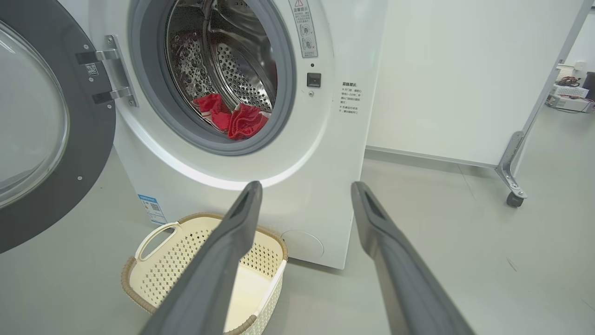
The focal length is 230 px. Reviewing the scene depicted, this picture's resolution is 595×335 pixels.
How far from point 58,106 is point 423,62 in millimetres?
1054

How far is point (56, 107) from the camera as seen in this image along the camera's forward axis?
14.71 inches

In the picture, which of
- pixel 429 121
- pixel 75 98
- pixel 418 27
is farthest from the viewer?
pixel 429 121

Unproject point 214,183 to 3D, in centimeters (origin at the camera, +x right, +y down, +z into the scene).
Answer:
(-19.2, -0.3, 53.2)

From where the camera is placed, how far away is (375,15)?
0.289 m

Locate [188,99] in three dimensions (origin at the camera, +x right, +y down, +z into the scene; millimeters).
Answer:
(-271, -214, 565)

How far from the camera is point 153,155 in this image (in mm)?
530

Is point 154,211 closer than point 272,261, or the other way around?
point 272,261

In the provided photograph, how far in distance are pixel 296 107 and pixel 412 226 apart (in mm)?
595

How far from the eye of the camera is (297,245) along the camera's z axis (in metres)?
0.575

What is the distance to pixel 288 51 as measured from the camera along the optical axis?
13.88 inches

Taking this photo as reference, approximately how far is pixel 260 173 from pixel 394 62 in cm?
74.2

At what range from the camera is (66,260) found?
0.609 meters

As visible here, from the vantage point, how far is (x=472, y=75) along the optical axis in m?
0.816

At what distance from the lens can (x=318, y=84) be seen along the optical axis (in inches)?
14.44

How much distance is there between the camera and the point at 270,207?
1.709 ft

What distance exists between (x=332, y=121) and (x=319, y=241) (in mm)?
294

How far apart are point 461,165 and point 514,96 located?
37.3 centimetres

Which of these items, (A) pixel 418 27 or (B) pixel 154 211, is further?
(A) pixel 418 27

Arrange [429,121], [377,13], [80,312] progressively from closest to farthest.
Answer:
[377,13] → [80,312] → [429,121]

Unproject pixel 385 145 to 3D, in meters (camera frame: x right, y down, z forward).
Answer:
(0.410, -0.181, 1.047)

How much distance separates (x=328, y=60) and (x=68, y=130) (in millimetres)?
469

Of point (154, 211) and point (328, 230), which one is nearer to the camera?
point (328, 230)
